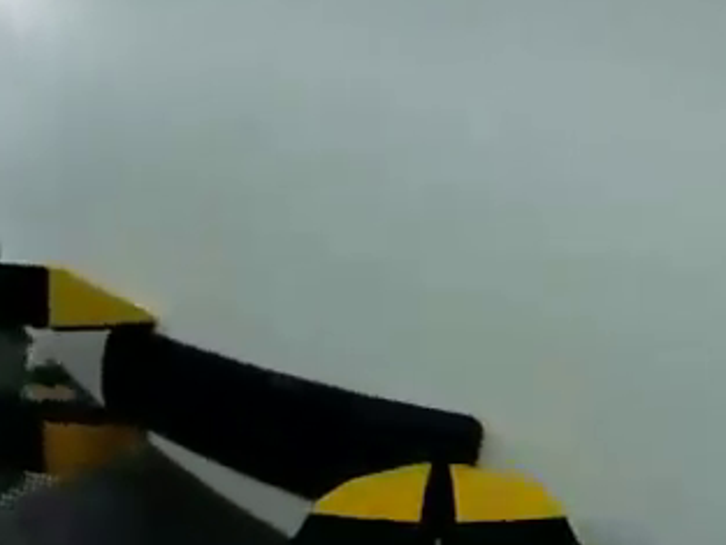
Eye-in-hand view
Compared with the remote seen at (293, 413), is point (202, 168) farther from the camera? yes
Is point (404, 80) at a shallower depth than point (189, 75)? yes
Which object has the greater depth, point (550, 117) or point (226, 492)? point (226, 492)
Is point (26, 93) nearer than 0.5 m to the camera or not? yes
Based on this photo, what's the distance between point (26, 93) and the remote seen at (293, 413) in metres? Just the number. 0.293
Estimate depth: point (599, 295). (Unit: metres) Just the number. 0.126
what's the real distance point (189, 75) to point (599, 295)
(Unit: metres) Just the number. 0.187
